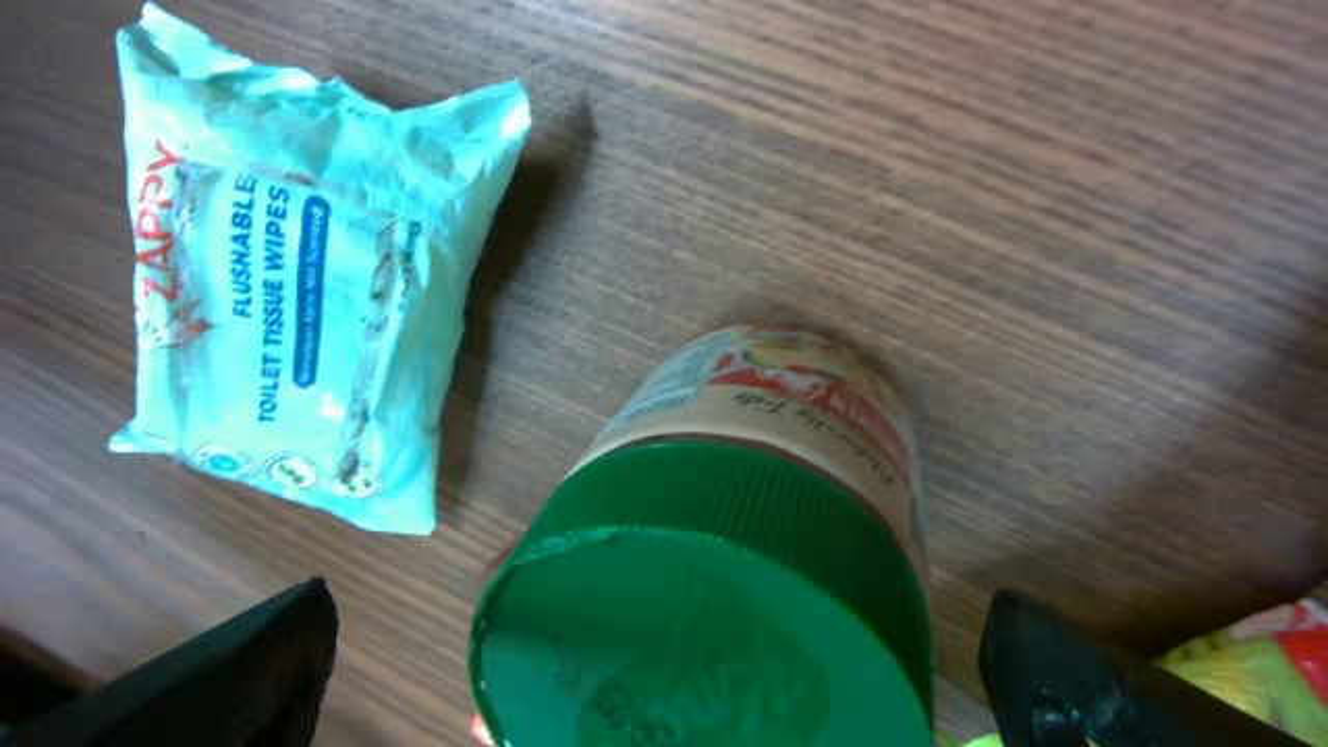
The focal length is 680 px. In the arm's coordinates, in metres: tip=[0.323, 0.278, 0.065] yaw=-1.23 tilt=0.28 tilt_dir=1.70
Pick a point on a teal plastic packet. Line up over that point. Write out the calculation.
Teal plastic packet: at (316, 198)
Going straight down, the gripper lands at: (656, 618)
Offset right in the image ≈ -0.078 m
Offset up in the image ≈ 0.051 m
Image right, in the arm's axes = (cos(yaw), sin(yaw)) = (cos(-1.23), sin(-1.23)) = (0.334, -0.942)
Image up, in the arm's axes = (-sin(yaw), cos(yaw)) = (0.942, 0.334)
Move = offset right * image right + offset up * image up = -0.078 * (0.334, -0.942) + 0.051 * (0.942, 0.334) = (0.022, 0.091) m
New position = tip + move = (0.323, 0.278) + (0.022, 0.091) = (0.345, 0.369) m
Distance to move = sqrt(0.022^2 + 0.091^2) = 0.094 m
Lined up already (within 0.02 m)? 0.094 >= 0.02, so no
